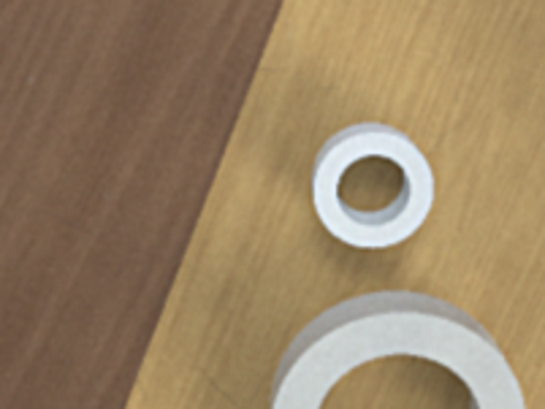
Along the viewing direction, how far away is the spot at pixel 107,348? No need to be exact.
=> Roughly 435mm from the viewpoint.
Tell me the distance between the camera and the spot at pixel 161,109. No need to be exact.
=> About 401mm.
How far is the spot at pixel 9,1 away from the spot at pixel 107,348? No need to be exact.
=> roughly 164mm
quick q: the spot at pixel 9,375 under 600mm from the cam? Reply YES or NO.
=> YES.
